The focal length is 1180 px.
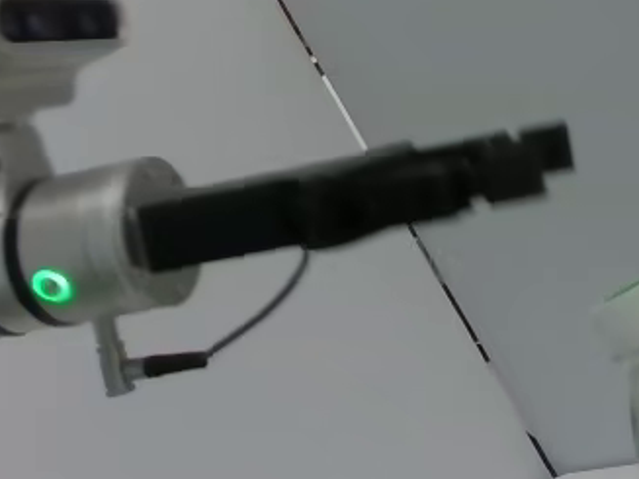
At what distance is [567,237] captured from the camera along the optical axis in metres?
0.81

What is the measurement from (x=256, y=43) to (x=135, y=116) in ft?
0.40

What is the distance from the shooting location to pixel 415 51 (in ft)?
2.83

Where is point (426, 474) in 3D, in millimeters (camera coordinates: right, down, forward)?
(85, 186, 943)

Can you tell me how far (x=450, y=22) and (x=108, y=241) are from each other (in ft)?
1.47

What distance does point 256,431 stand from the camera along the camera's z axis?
2.974ft

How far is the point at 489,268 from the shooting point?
0.92 m

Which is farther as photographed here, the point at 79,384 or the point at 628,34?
the point at 79,384

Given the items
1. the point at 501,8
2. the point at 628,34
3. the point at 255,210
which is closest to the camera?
the point at 255,210

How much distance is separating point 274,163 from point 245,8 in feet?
0.44

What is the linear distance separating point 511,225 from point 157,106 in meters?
0.29

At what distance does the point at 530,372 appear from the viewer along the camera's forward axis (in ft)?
3.07

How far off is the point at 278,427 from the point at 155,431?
92 millimetres

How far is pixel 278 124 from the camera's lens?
96.7 cm

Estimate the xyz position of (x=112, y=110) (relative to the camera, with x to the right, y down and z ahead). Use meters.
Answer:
(-0.157, -0.099, 0.924)

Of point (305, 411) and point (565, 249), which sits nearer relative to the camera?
point (565, 249)

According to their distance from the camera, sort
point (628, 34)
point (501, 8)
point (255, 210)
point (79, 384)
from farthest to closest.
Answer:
point (79, 384) > point (501, 8) > point (628, 34) > point (255, 210)

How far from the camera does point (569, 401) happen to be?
0.91 meters

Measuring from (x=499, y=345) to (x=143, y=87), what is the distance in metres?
0.35

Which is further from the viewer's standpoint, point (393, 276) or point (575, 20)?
point (393, 276)

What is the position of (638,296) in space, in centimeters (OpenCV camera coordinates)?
(10.3, 1.9, 37.5)

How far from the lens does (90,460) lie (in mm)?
864

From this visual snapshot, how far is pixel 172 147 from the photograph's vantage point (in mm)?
933
